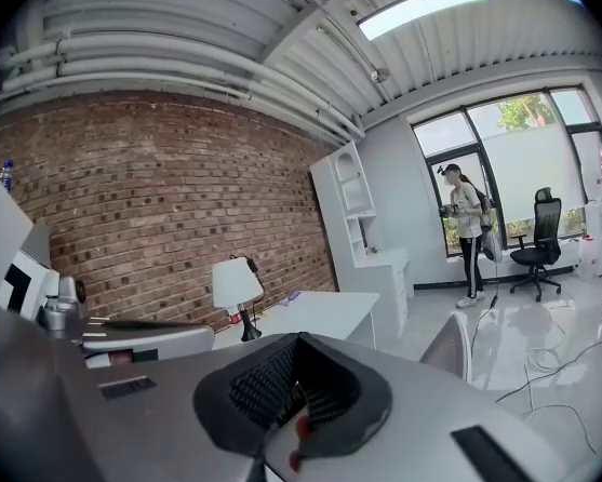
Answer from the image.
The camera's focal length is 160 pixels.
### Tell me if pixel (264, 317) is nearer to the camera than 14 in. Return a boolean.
false

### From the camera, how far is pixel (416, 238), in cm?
208.0

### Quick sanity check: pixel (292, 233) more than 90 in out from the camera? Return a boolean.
false

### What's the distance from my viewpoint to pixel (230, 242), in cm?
103.9

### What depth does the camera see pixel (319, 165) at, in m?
1.635

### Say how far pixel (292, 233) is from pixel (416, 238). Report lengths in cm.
185.9

